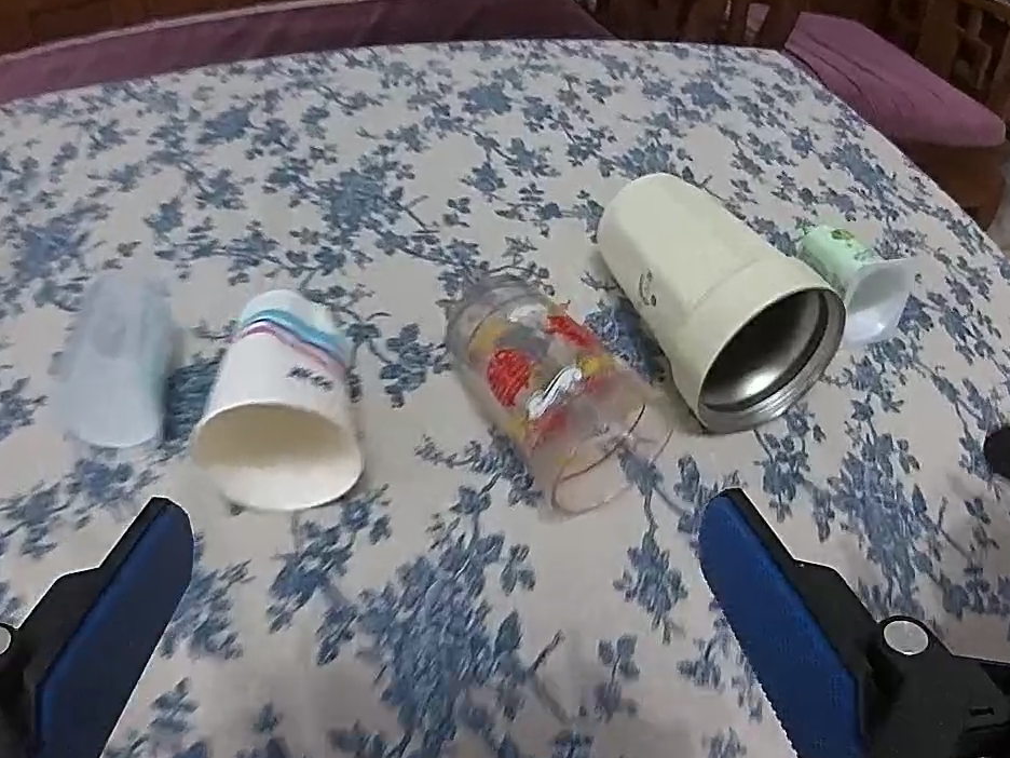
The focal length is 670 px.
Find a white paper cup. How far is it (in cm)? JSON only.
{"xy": [277, 443], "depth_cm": 26.1}
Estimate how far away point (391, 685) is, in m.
0.23
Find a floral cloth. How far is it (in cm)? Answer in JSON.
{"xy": [434, 731], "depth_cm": 21.3}
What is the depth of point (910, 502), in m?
0.28
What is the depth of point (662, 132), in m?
0.55
